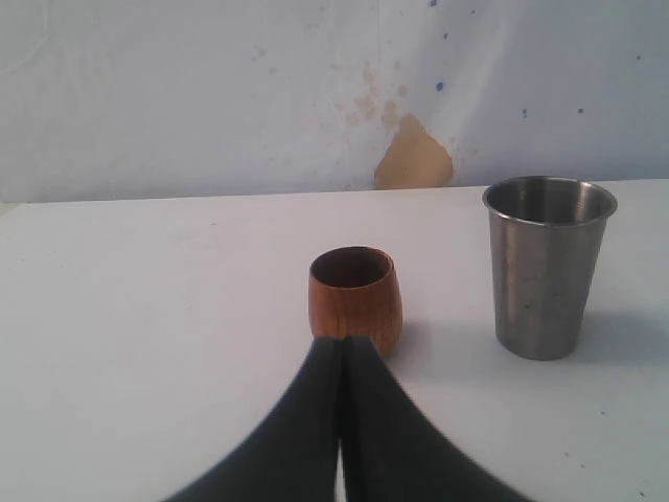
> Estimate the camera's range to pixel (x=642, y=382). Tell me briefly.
Roughly 36.6 cm.
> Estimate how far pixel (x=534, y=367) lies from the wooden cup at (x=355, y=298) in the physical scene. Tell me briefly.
Approximately 14.5 cm.
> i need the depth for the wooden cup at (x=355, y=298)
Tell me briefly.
I'd say 38.2 cm.
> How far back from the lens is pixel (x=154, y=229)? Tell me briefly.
71.0 cm, roughly.
